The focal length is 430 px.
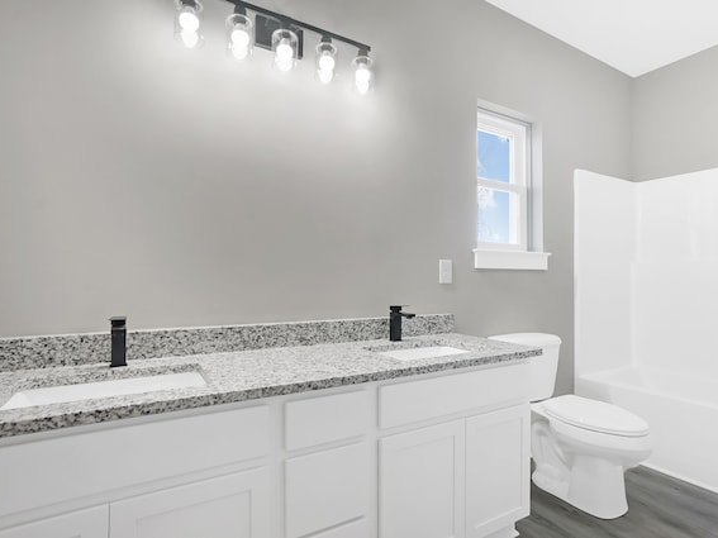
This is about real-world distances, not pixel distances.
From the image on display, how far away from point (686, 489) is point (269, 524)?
2.24 meters

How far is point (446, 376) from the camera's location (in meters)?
1.43

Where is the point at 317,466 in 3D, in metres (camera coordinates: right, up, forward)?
(-0.11, -0.54, 1.17)

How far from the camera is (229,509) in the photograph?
1052 mm

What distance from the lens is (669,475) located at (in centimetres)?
229

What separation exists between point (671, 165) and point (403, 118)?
6.92 feet

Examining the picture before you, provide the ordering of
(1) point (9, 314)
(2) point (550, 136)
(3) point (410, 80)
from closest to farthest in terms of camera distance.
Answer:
(1) point (9, 314), (3) point (410, 80), (2) point (550, 136)

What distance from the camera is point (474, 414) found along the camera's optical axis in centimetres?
149

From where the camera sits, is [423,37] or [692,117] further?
[692,117]

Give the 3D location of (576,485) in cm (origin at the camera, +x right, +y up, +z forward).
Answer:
(105, -104, 200)

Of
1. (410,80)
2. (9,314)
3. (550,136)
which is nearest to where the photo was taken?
(9,314)

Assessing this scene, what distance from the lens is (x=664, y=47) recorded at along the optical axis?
266cm

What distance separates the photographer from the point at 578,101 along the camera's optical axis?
2.72 metres

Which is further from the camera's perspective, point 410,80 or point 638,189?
point 638,189

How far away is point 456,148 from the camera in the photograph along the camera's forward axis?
2.17m

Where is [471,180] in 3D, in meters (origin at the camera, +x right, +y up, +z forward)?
(0.60, 0.47, 2.22)

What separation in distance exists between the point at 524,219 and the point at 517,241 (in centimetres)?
14

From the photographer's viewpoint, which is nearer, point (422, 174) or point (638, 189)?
point (422, 174)

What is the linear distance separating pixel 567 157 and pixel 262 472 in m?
2.53

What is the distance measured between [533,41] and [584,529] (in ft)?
8.52

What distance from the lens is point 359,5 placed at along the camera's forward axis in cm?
190

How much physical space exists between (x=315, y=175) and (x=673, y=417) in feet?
7.58

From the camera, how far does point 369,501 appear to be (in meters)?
1.27
